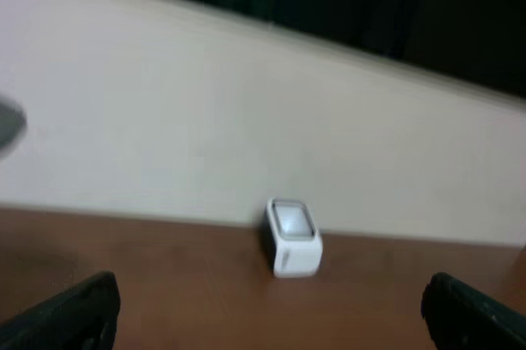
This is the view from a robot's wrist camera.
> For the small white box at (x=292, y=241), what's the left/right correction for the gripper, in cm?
3.7cm to the right
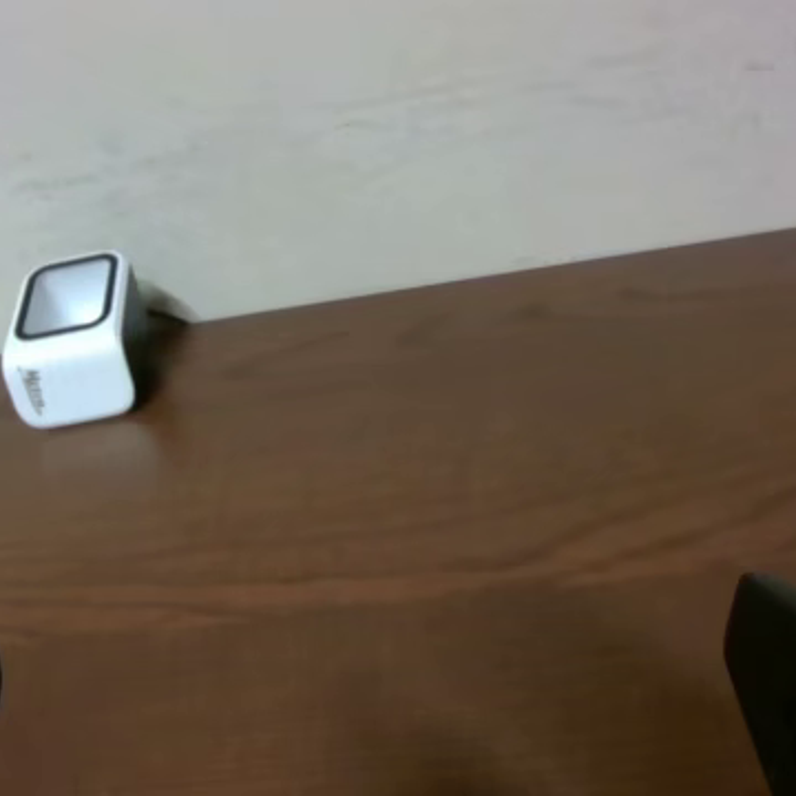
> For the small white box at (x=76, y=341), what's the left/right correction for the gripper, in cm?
17.9cm to the left
